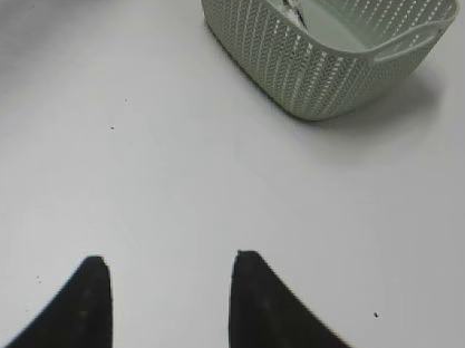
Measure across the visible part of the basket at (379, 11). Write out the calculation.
Physical size ≈ 19.5 cm
Edge pixels: (210, 28), (446, 28)
Size in pixels = 446 − 210 = 236 px
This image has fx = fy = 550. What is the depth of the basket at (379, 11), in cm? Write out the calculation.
Distance = focal length × physical size / size in pixels = 550 × 19.5 / 236 = 45.4 cm
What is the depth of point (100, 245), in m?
0.38
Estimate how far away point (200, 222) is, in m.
0.40
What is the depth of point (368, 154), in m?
0.45
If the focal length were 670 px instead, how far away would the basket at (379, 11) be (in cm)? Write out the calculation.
Distance = focal length × physical size / size in pixels = 670 × 19.5 / 236 = 55.4 cm
